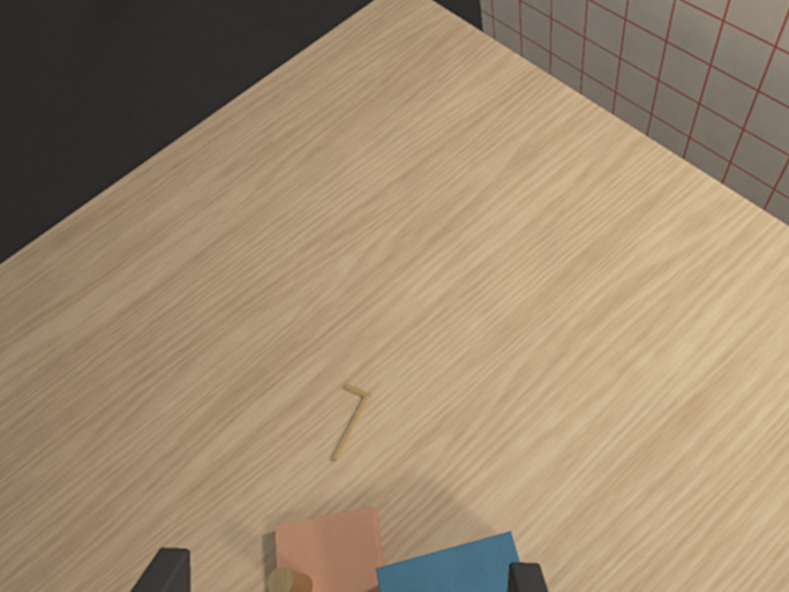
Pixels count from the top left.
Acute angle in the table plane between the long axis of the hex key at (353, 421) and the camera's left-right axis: 63°
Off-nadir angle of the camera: 30°
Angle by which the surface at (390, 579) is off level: 0°
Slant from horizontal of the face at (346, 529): 0°
